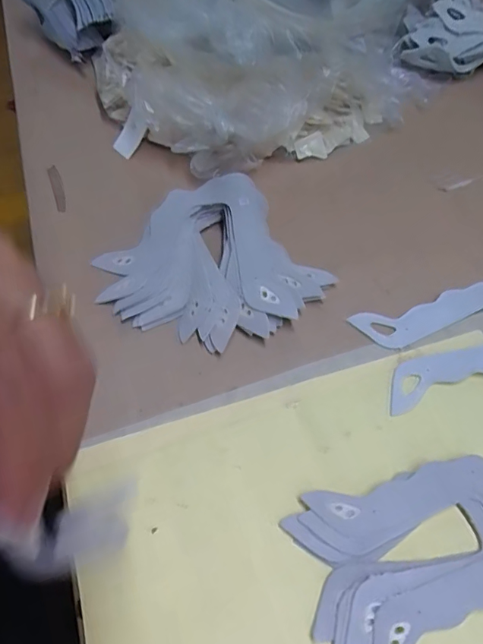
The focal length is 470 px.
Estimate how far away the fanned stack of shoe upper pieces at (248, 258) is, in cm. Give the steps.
Edge pixels: (98, 304), (249, 176)
Real size ≈ 15.4 cm
Size in the image = √((249 - 98)² + (304 - 176)²) = 198 px
Distance = focal length × real size / size in the image = 470 × 15.4 / 198 = 36.6 cm
